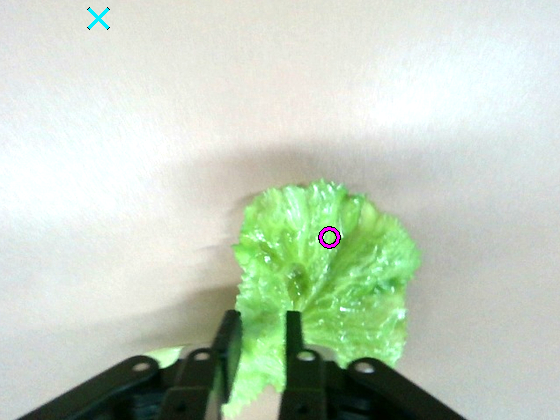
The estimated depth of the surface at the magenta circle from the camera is 7.1in.
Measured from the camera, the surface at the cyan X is 6.6in away.
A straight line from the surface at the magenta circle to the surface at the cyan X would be 6.2in long.
